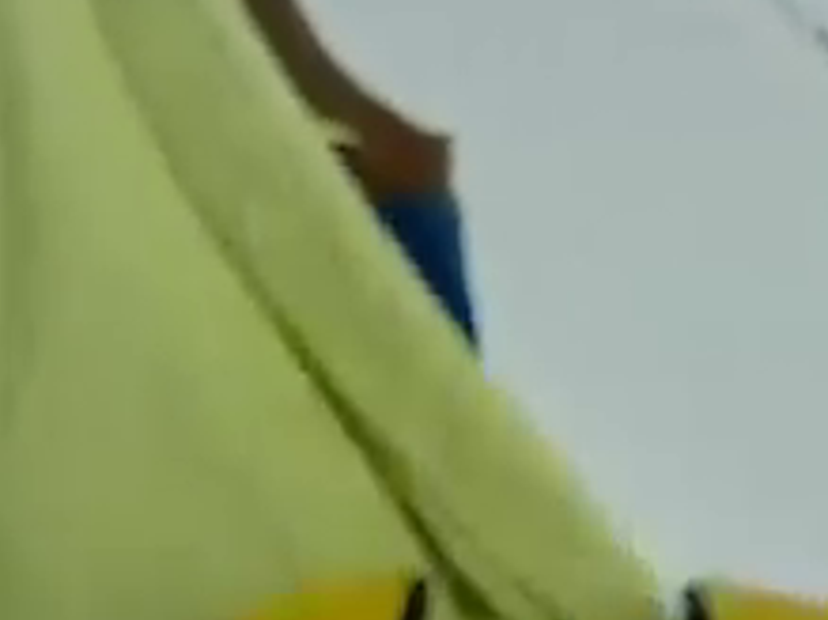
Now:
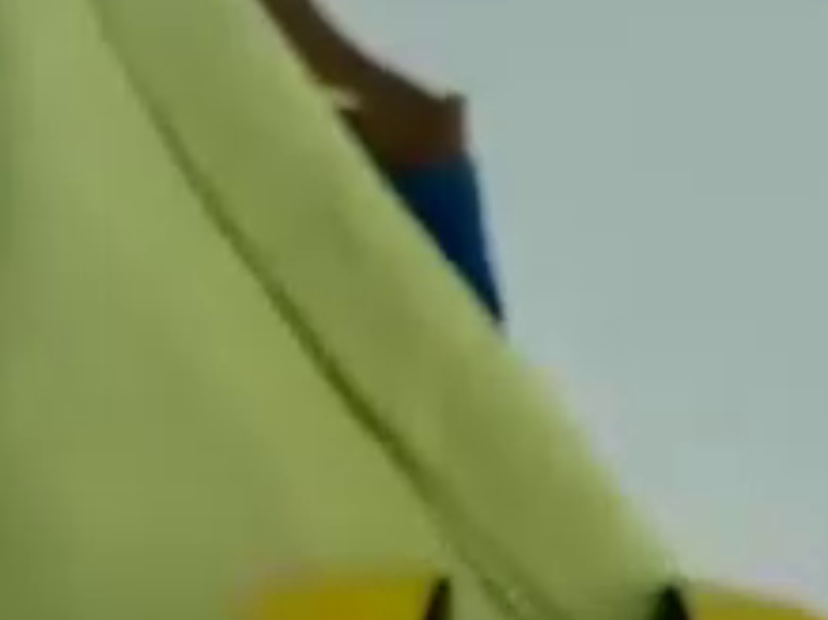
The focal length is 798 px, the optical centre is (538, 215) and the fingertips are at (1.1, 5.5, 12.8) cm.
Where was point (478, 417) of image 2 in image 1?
[467, 441]
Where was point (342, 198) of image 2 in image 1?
[338, 228]
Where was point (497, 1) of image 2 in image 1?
[482, 37]
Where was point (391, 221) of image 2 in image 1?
[383, 253]
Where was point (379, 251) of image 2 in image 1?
[374, 280]
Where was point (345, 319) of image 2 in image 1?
[341, 342]
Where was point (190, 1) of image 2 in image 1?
[193, 23]
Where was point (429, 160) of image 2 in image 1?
[417, 198]
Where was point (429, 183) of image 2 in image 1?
[417, 220]
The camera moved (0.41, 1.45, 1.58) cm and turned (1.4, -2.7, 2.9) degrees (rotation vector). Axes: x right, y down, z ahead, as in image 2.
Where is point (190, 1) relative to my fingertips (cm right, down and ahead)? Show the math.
Match in image 1: (193, 23)
Lens distortion: too large to triangulate
Depth ≈ 17.7 cm
Right of the camera ≈ -8.5 cm
Down from the camera ≈ -5.3 cm
From the fingertips = (right, down, depth) - fingertips = (-8.5, -5.3, 17.7) - (1.1, 5.5, 12.8) = (-9.6, -10.8, 4.9) cm
Between the fingers? no
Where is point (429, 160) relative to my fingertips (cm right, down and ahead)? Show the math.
Match in image 1: (417, 198)
Lens distortion: small
With the camera's turn undone = (417, 198) rotated by (-1.4, 2.7, -2.9) degrees = (455, 223)
Shift in y = 223 - 160 = 63 px
Pixels from centre = 223 - 215 = 8 px
Depth = (focal length * move down - pixels from centre * move ahead) / shift = (798 * 1.45 - 8 * 1.58) / 63 = (1157.1 - 12.64) / 63 = 1144.46 / 63 = 18.2 cm
Right of the camera = (x - centre x) * depth / focal length = (429 - 538) * 18.2 / 798 = -2.5 cm
Down from the camera = (y - centre y) * depth / focal length = (160 - 215) * 18.2 / 798 = -1.3 cm
From the fingertips = (right, down, depth) - fingertips = (-2.5, -1.3, 18.2) - (1.1, 5.5, 12.8) = (-3.6, -6.8, 5.4) cm
Between the fingers? no
